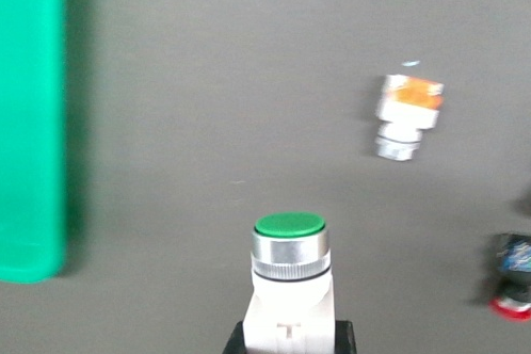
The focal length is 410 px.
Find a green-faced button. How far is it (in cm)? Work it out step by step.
Pixel: (292, 224)
Opposite edges: (255, 225), (324, 225)
Apparent span = 324 − 255 = 69 px
Real span ≈ 2.4 cm
Distance from the camera = focal length × real span ÷ apparent span = 410 × 2.4 ÷ 69 = 14.3 cm
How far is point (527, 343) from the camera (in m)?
0.427
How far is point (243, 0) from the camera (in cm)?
31.4
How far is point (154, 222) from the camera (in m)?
0.377
